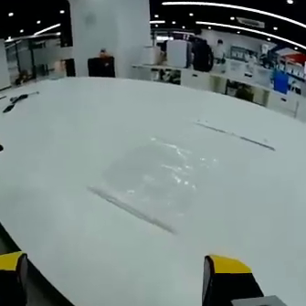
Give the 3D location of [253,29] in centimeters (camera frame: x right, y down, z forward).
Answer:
(356.7, -403.4, 481.5)

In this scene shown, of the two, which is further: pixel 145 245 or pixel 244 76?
pixel 244 76

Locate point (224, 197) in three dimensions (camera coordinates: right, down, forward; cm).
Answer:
(12.8, 7.5, 31.8)

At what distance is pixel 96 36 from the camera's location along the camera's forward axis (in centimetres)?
258.3

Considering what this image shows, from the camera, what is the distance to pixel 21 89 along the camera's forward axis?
1.213 metres

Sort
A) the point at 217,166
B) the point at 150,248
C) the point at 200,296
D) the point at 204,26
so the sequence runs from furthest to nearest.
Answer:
the point at 204,26 → the point at 217,166 → the point at 150,248 → the point at 200,296

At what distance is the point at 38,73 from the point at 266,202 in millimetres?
6550

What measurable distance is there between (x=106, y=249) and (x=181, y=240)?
0.099 metres

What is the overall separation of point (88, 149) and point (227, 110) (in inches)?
24.78

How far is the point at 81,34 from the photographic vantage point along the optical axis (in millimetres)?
2687

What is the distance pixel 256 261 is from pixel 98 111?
66.1 cm

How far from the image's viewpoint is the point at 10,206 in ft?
0.813

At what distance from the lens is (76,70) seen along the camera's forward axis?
299.8 centimetres

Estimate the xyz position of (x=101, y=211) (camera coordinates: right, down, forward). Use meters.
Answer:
(-0.075, 0.088, 0.271)

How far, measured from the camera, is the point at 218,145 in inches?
19.25

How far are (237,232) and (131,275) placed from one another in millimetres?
165

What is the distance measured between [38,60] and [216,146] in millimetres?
6591

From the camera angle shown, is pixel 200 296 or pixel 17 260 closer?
pixel 17 260

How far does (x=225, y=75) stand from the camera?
2.210 meters

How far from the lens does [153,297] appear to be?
166mm

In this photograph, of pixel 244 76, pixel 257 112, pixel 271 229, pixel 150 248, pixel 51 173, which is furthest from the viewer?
pixel 244 76

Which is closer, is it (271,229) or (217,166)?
(271,229)

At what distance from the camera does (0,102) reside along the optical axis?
2.962 feet
